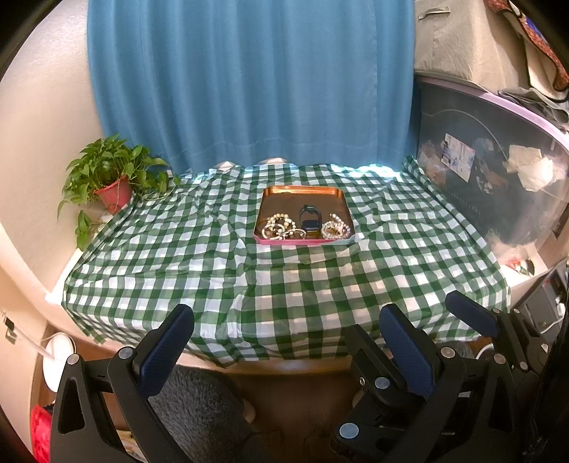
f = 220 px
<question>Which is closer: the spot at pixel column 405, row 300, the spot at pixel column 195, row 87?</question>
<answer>spot at pixel column 405, row 300</answer>
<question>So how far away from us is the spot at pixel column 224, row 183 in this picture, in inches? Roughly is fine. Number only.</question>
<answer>29</answer>
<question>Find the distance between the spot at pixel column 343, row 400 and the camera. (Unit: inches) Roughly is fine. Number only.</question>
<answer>25</answer>
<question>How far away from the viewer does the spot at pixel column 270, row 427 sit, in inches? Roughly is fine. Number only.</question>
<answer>22</answer>
